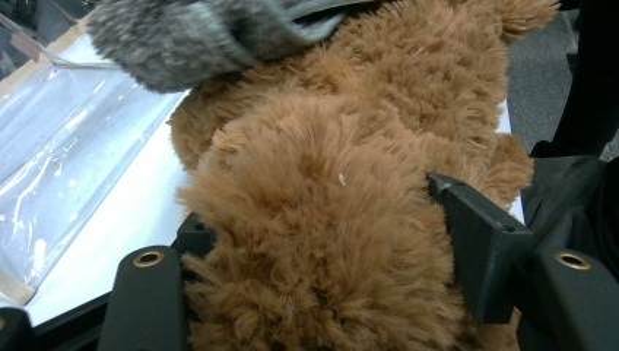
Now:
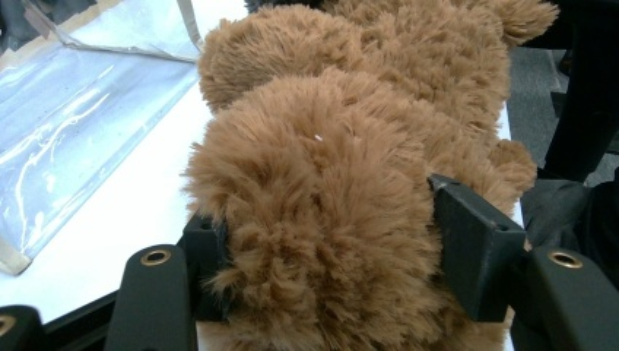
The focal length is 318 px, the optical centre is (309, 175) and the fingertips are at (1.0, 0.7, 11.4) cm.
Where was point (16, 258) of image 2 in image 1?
[21, 289]
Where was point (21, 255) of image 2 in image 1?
[25, 286]
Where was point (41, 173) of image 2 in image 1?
[41, 200]
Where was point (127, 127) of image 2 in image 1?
[120, 146]
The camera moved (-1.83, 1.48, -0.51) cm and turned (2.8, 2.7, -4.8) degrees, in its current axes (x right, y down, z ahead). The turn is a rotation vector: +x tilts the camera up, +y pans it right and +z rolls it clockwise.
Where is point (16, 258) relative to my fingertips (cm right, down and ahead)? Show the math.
In image 1: (21, 289)
Lens distortion: small
Corrected for the turn = (21, 289) rotated by (-2.8, -2.7, 4.8) degrees = (-23, 286)
Shift in x = -23 - 16 = -39 px
Pixels from centre = -23 - 309 = -332 px
Depth = (focal length * move right - pixels from centre * move ahead) / shift = (318 * (-1.83) - (-332) * (-0.51)) / (-39) = (-581.94 - 169.32) / (-39) = -751.26 / (-39) = 19.3 cm
Right of the camera = (x - centre x) * depth / focal length = (16 - 309) * 19.3 / 318 = -17.8 cm
Down from the camera = (y - centre y) * depth / focal length = (258 - 175) * 19.3 / 318 = 5.0 cm
Offset = (right, down, depth) - fingertips = (-17.8, 5.0, 19.3) - (1.0, 0.7, 11.4) = (-18.8, 4.3, 7.9) cm
Between the fingers? no
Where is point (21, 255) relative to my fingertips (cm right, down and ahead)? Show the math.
In image 1: (25, 286)
Lens distortion: small
Corrected for the turn = (25, 286) rotated by (-2.8, -2.7, 4.8) degrees = (-18, 283)
Shift in x = -18 - 21 = -39 px
Pixels from centre = -18 - 309 = -327 px
Depth = (focal length * move right - pixels from centre * move ahead) / shift = (318 * (-1.83) - (-327) * (-0.51)) / (-39) = (-581.94 - 166.77) / (-39) = -748.71 / (-39) = 19.2 cm
Right of the camera: about -17.6 cm
Down from the camera: about 4.8 cm
Offset = (right, down, depth) - fingertips = (-17.6, 4.8, 19.2) - (1.0, 0.7, 11.4) = (-18.6, 4.1, 7.8) cm
Between the fingers? no
